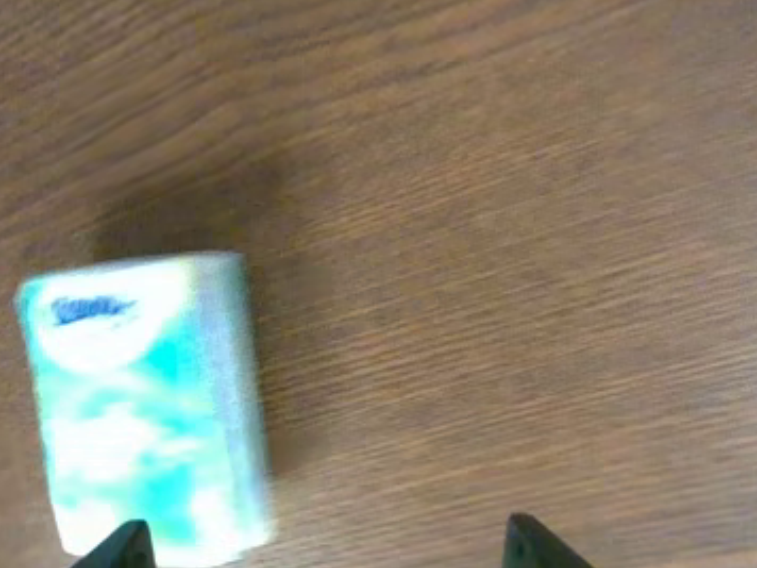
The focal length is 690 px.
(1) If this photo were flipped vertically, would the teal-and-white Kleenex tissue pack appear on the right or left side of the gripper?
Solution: left
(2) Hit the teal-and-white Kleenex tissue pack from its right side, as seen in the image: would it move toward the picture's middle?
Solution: no
